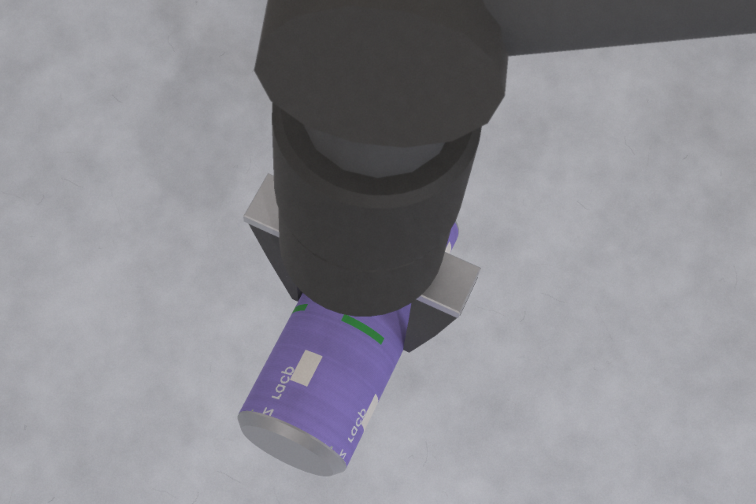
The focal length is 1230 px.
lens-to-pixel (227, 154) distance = 95.5 cm.
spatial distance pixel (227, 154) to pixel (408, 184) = 59.3 cm.
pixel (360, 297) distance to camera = 44.8 cm.
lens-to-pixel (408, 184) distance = 37.8 cm.
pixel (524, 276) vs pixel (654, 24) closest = Pixel (654, 24).
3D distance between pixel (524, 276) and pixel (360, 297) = 47.5 cm.
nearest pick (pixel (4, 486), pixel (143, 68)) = Pixel (4, 486).
